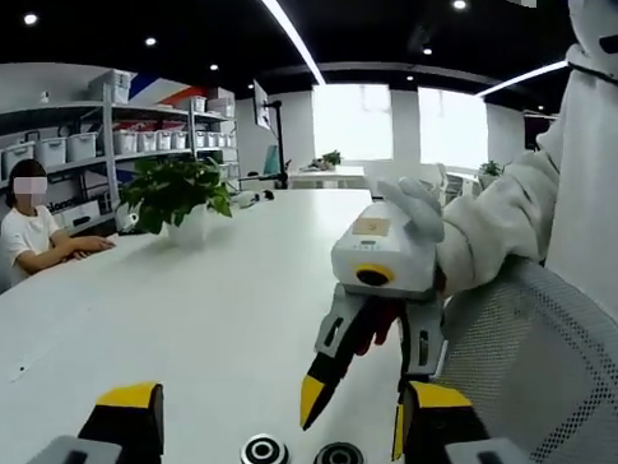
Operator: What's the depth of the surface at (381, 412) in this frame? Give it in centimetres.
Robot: 23.4
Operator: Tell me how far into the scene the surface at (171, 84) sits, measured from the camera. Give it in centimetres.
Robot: 343.6
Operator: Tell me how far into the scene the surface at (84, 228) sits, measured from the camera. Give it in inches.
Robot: 70.5
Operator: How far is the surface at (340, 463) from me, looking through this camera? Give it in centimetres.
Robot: 16.4
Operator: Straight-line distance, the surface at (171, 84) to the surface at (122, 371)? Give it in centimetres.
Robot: 451.7
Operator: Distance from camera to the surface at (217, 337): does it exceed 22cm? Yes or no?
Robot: yes
